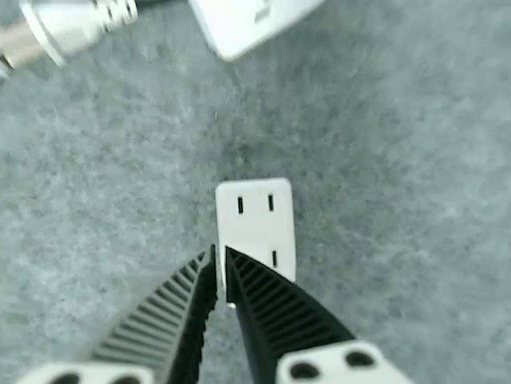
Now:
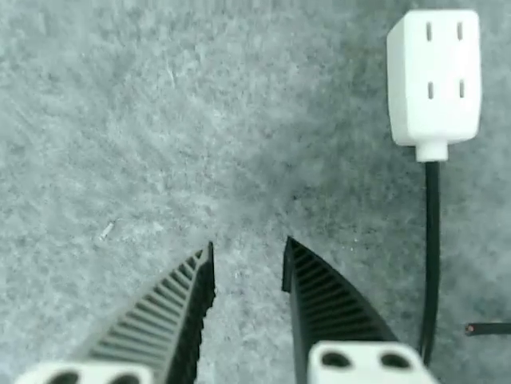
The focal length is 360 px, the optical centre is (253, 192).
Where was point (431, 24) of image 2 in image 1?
[241, 195]
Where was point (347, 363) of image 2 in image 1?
on the gripper
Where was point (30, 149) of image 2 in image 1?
out of view
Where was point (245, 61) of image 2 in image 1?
[71, 215]
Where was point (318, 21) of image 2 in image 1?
[146, 173]
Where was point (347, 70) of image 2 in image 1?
[179, 219]
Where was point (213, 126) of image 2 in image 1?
[41, 282]
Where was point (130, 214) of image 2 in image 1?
out of view
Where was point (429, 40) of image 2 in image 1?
[240, 210]
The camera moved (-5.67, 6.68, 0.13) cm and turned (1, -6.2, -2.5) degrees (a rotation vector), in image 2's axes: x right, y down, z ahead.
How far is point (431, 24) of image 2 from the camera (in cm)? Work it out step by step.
Same point in image 1: (241, 195)
Lens distortion: small
Corrected for the turn = (241, 195) rotated by (-1, 6.2, 2.5) degrees = (280, 202)
Shift in y = 202 - 24 = 178 px
Pixels from centre = 202 - 192 = 10 px
Depth = (focal length × move down - pixels from centre × move ahead) / shift = (360 × 6.68 - 10 × 0.13) / 178 = (2404.8 - 1.3) / 178 = 2403.5 / 178 = 13.5 cm
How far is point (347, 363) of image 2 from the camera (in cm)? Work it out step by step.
Same point in image 1: it moves with the camera, so can't triangulate
Depth ≈ 7.4 cm
